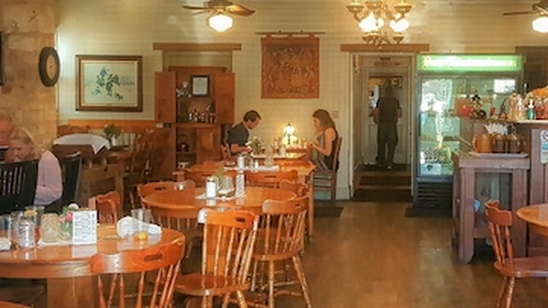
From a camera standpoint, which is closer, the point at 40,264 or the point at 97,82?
the point at 40,264

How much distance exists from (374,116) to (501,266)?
36.9ft

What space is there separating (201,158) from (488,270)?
610 cm

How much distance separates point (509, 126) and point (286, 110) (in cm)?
476

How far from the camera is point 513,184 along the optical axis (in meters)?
7.21

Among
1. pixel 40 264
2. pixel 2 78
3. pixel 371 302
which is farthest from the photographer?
pixel 2 78

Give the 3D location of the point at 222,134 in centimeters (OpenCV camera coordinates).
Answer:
(-79, -31, 1202)

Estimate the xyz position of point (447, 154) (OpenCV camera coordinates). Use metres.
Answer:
(2.52, 0.00, 10.83)

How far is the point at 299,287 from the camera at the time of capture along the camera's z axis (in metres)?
6.44

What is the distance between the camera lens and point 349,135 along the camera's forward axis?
11873mm

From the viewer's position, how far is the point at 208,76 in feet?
40.2

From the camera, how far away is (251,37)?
12.0 metres

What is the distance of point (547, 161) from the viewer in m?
7.05

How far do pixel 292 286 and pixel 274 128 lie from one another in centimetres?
572

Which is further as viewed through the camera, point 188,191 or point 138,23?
point 138,23

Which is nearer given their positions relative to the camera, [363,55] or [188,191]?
[188,191]

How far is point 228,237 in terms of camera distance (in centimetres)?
505

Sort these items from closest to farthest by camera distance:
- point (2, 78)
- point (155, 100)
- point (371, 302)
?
point (371, 302) < point (2, 78) < point (155, 100)

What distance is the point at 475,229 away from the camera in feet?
24.2

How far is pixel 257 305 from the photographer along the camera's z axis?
5.53 m

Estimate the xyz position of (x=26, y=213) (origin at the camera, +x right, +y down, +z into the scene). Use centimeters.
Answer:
(-130, 31, 425)

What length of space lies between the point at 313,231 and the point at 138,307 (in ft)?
17.8

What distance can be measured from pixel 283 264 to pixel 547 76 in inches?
252
